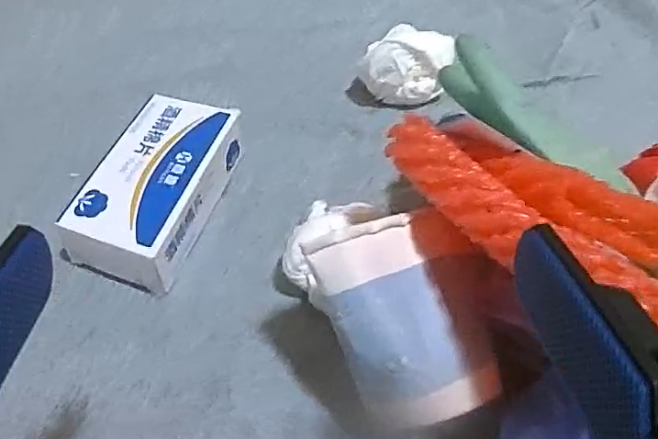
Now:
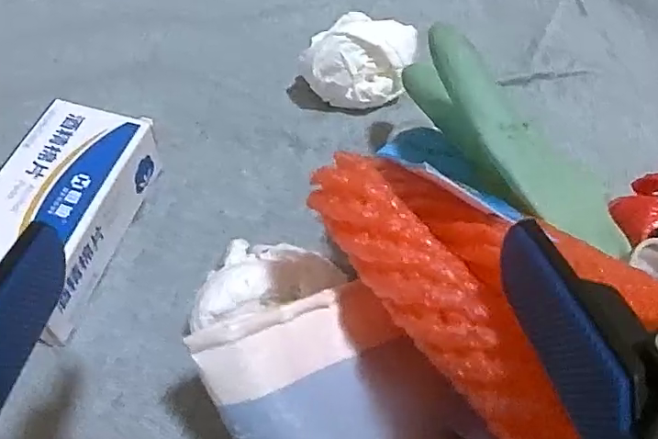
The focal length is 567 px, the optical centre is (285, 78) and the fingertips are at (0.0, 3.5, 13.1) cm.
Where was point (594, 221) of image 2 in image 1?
[608, 175]
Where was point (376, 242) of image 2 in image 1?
[439, 169]
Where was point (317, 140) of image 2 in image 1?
[373, 129]
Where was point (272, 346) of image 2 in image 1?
[365, 249]
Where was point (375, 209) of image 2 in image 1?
[437, 148]
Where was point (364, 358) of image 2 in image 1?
[431, 265]
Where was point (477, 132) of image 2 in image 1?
[502, 111]
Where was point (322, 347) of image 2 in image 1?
[400, 254]
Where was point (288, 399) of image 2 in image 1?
[377, 289]
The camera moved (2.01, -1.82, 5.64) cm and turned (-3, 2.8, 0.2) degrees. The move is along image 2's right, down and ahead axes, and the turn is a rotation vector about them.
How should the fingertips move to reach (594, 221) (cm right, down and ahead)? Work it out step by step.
Match in image 1: (608, 175)
Lens distortion: noticeable, but triangulation still works here
Without the rotation = (608, 175) rotated by (3, -2.8, -0.2) degrees = (570, 142)
Shift in y = 142 - 221 = -79 px
Pixels from centre = 142 - 78 = 64 px
Depth = (focal length · move down - pixels from centre · move ahead) / shift = (567 · (-1.82) - 64 · 5.64) / (-79) = (-1031.94 - 360.96) / (-79) = -1392.9 / (-79) = 17.6 cm
Right of the camera ≈ 11.0 cm
Down from the camera ≈ 5.1 cm
Offset = (right, down, depth) - fingertips = (11.0, 5.1, 17.6) - (0.0, 3.5, 13.1) = (11.0, 1.6, 4.5) cm
Is that point where the fingertips would close? no
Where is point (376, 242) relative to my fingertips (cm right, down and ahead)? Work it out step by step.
Match in image 1: (439, 169)
Lens distortion: small
Without the rotation = (439, 169) rotated by (3, -2.8, -0.2) degrees = (409, 137)
Shift in y = 137 - 242 = -105 px
Pixels from centre = 137 - 78 = 59 px
Depth = (focal length · move down - pixels from centre · move ahead) / shift = (567 · (-1.82) - 59 · 5.64) / (-105) = (-1031.94 - 332.76) / (-105) = -1364.7 / (-105) = 13.0 cm
Right of the camera ≈ 2.2 cm
Down from the camera ≈ 3.9 cm
Offset = (right, down, depth) - fingertips = (2.2, 3.9, 13.0) - (0.0, 3.5, 13.1) = (2.2, 0.4, -0.1) cm
Is that point where the fingertips would close? maybe
